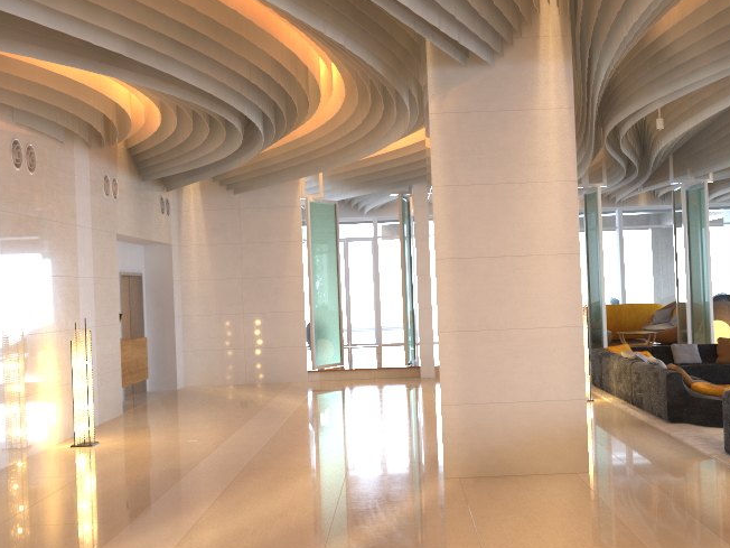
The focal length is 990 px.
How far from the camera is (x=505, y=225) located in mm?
8475

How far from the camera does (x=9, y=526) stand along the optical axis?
24.4 feet

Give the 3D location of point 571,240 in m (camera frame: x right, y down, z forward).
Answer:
(1.77, -0.29, 8.45)

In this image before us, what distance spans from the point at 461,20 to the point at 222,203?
11679 millimetres

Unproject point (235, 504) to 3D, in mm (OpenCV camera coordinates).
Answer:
(-1009, 1804, 7801)

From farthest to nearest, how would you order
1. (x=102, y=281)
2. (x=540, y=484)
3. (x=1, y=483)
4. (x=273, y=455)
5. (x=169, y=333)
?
1. (x=169, y=333)
2. (x=102, y=281)
3. (x=273, y=455)
4. (x=1, y=483)
5. (x=540, y=484)

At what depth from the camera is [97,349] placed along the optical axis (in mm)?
13360

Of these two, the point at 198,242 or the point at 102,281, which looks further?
the point at 198,242

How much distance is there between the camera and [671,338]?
20.9 metres

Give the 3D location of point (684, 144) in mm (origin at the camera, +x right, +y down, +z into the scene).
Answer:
(5741, -2332, 17631)

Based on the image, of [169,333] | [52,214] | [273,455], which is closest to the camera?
[273,455]

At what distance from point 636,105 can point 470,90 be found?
317 centimetres

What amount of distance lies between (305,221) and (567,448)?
37.2 ft

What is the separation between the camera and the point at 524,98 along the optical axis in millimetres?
8485

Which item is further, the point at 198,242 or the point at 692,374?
the point at 198,242

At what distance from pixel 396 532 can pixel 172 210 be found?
12.4m

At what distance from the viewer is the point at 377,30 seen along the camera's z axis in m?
8.07

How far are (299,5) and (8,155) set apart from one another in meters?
5.03

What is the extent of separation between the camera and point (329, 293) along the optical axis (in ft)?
62.3

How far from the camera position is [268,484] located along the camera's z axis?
8569 millimetres

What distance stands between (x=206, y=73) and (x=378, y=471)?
12.6 ft

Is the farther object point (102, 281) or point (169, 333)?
point (169, 333)

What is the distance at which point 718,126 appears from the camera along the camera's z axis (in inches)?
599
